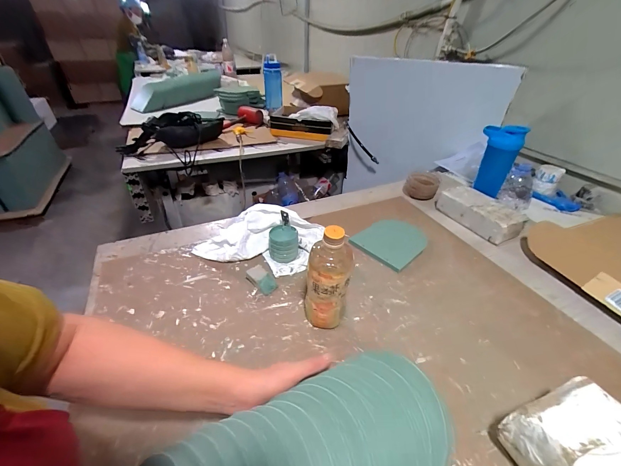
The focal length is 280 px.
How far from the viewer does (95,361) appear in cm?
29.7

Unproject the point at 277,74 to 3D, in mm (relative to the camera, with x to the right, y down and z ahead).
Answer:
(-211, -1007, 1787)

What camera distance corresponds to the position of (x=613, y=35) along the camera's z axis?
84.0 cm

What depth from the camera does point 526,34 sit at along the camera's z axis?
92.8 centimetres

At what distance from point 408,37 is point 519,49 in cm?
51.6

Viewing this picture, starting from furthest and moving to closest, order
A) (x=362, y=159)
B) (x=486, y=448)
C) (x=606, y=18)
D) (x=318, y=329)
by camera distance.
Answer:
1. (x=362, y=159)
2. (x=606, y=18)
3. (x=318, y=329)
4. (x=486, y=448)

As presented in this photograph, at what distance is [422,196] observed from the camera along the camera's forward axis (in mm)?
917

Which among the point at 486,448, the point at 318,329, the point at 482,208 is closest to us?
the point at 486,448

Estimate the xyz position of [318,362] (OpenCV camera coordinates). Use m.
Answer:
(0.010, 0.159, 0.347)

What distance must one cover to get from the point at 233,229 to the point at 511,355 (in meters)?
0.605

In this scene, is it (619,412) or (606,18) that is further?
(606,18)

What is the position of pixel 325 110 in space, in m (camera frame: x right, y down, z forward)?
(0.082, -0.644, 1.487)

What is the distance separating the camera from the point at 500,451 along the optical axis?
14.59 inches

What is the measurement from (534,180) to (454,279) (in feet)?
1.888

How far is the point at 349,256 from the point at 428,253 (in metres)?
0.365

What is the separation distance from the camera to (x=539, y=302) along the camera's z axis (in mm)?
583

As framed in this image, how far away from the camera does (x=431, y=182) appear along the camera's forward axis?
0.888m

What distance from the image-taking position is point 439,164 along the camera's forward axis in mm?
1248

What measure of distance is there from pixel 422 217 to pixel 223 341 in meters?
0.629

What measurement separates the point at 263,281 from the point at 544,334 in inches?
21.21

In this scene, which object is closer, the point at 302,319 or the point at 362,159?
the point at 302,319

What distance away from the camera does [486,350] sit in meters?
0.497
